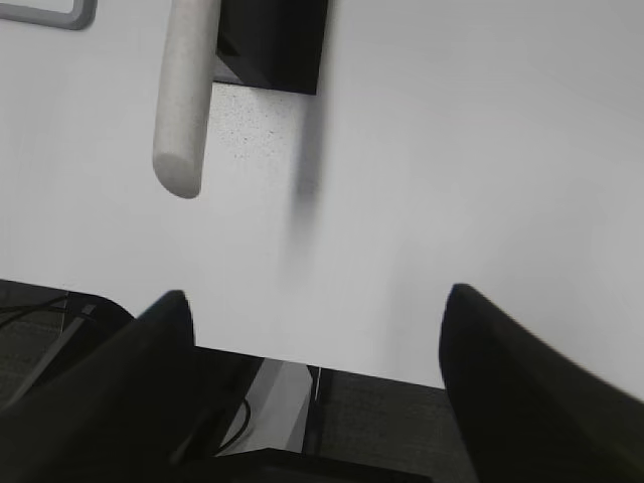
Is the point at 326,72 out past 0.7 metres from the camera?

no

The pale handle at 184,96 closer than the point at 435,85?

yes

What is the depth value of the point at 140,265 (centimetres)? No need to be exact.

Its depth is about 35 centimetres.

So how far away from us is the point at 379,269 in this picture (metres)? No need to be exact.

Looks like 0.34 metres.

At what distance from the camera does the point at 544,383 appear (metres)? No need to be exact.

Its depth is about 0.08 metres.

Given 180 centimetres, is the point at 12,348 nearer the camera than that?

yes

